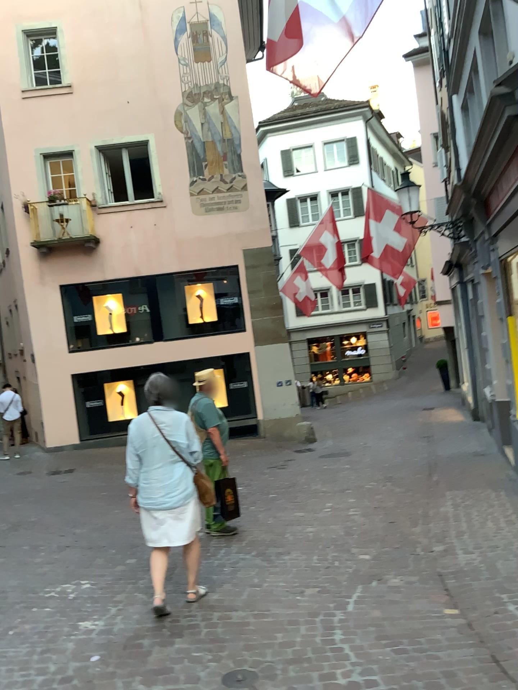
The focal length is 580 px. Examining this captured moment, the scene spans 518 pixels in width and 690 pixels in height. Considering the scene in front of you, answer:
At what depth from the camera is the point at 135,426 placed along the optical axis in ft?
13.0

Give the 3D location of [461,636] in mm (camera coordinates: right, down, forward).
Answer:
(1133, 1663, 3203)

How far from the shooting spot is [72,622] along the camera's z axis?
150 inches

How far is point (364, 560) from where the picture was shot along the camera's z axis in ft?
15.1

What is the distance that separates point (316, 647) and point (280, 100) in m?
4.00

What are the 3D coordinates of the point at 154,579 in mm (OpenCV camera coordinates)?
(-700, 1631, 3875)

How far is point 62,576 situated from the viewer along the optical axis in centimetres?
471

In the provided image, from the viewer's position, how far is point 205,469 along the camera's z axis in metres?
4.20

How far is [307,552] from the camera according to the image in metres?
4.84

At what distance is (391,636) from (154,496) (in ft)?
5.65

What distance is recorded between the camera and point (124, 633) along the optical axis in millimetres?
3580

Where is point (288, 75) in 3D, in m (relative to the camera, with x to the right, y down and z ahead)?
(0.24, -2.03, 4.45)

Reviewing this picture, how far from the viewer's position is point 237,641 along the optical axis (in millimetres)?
3350

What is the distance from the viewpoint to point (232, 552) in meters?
4.88
